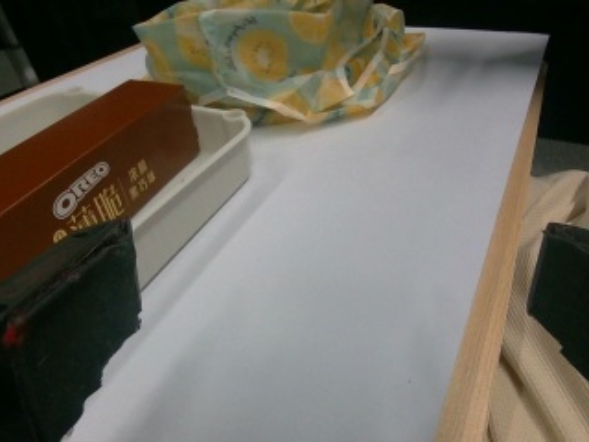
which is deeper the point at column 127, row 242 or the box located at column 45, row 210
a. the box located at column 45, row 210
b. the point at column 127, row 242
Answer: a
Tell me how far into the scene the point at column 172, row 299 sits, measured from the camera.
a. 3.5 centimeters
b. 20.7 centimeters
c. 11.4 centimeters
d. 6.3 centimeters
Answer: b
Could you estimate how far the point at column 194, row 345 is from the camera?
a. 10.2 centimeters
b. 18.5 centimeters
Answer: b
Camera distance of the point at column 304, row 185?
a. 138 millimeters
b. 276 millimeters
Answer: b
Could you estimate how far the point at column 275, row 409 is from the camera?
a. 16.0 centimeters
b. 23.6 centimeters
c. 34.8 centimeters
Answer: a
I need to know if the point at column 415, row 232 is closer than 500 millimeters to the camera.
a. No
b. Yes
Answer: b
